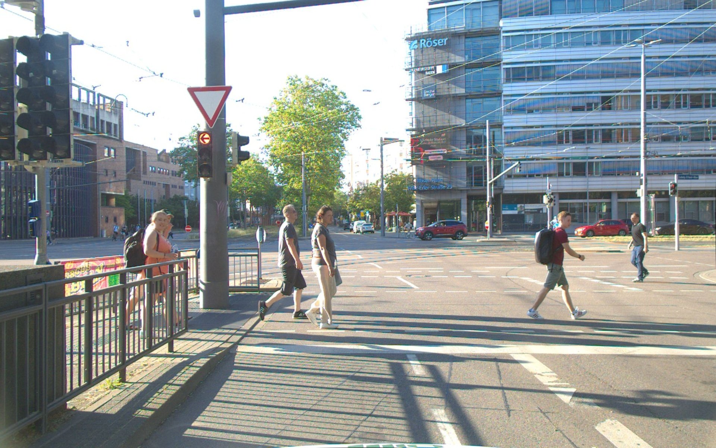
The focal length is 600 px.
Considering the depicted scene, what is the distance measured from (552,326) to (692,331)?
77.5 inches

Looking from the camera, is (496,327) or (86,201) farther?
(86,201)

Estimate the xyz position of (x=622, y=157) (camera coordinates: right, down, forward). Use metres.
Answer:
(27.01, -6.28, 62.99)

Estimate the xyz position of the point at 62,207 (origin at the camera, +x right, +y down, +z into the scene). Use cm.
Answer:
(-3667, -155, 7322)

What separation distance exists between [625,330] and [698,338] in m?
0.97

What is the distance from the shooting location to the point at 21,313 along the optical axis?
3.76m

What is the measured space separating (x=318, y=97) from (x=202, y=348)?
242 feet

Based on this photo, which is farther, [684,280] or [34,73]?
[684,280]

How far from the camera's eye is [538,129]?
63.8 metres

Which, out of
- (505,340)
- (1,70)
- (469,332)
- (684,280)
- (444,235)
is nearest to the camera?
(1,70)

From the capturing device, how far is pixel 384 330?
8.75 metres

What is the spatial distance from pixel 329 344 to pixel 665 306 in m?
7.18

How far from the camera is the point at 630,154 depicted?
62.9 metres

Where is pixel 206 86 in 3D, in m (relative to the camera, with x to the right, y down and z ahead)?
(-2.89, -2.34, 11.06)

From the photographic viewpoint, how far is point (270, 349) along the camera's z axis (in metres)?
7.48

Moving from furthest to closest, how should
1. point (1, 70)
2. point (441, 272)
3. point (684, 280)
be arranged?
point (441, 272) > point (684, 280) > point (1, 70)

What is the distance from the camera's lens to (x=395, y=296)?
503 inches

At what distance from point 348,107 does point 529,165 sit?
25.3m

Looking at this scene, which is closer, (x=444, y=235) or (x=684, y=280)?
(x=684, y=280)

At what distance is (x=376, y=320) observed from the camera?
9787 mm

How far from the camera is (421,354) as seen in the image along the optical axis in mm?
7126

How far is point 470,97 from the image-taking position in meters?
66.8

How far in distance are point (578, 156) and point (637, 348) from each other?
2339 inches
